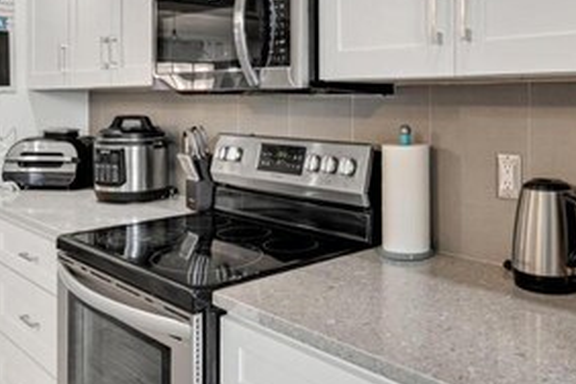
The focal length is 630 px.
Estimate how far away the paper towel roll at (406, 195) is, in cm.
162.5
